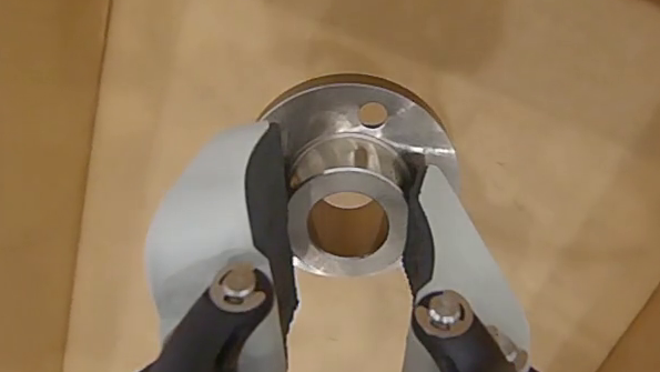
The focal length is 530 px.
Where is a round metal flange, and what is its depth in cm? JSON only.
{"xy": [346, 160], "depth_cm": 13.0}
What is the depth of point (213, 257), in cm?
9.9
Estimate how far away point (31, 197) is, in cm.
17.8
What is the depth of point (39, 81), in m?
0.160
